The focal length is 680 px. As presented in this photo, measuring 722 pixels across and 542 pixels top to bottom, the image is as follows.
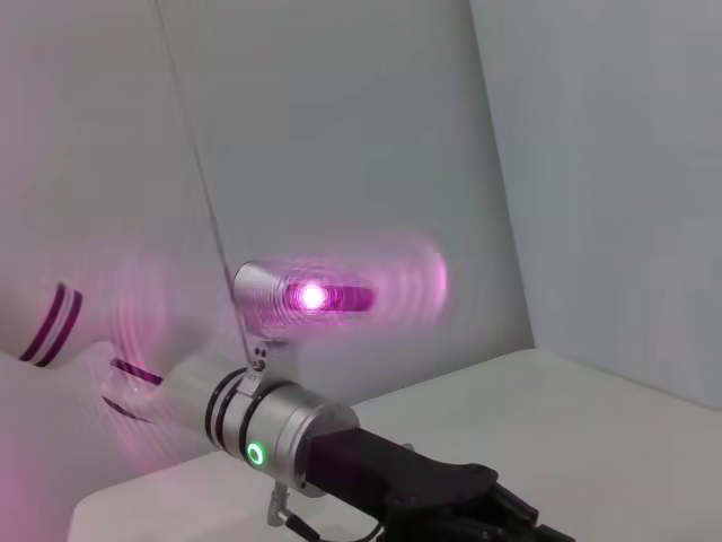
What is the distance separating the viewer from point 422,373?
2.907 feet

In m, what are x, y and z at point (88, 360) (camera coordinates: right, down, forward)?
(-0.310, 0.097, 0.763)

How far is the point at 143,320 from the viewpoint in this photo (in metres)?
0.768

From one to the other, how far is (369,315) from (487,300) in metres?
0.163

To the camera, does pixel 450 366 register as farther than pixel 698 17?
Yes

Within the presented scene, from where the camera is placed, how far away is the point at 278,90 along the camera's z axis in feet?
2.524

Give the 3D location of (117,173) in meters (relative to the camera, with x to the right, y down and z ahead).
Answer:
(-0.268, -0.106, 0.735)

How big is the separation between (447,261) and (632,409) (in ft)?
0.937

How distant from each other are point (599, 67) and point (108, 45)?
49.0 centimetres

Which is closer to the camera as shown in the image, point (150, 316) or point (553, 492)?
point (553, 492)

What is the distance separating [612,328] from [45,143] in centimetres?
62.6

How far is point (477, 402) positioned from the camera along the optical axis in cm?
78.9

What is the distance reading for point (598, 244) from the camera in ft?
2.364

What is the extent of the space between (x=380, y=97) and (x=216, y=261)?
0.271m

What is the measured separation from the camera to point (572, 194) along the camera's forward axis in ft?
2.415

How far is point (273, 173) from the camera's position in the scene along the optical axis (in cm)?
78.4

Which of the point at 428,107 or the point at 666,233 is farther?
the point at 428,107

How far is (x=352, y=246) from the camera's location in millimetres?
827

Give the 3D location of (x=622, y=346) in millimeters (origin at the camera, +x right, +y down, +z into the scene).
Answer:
(270, 78, 732)

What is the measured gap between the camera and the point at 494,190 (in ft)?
2.857

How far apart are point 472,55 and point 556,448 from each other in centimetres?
47.0
